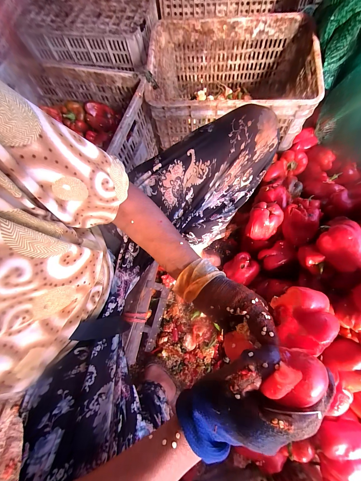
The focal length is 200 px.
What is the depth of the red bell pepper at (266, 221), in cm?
58.8
